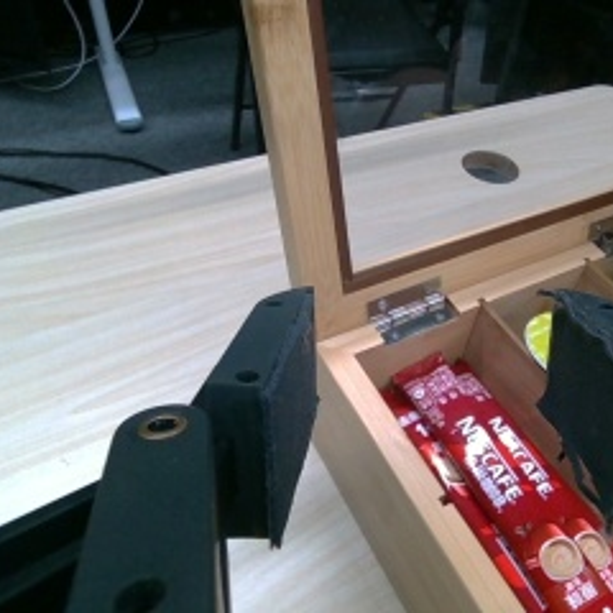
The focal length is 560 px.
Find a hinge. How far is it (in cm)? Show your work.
Location: (412, 310)
Opposite edges: (402, 289), (418, 330)
Size in the image = sqrt((418 - 402)^2 + (330 - 289)^2) = 44 px
Real size ≈ 1.9 cm
Distance = focal length * real size / size in the image = 560 * 1.9 / 44 = 24.2 cm
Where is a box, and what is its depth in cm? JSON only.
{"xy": [586, 190], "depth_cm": 29.3}
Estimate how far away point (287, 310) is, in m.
0.097
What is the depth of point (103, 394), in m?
0.280
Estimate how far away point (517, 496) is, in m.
0.208
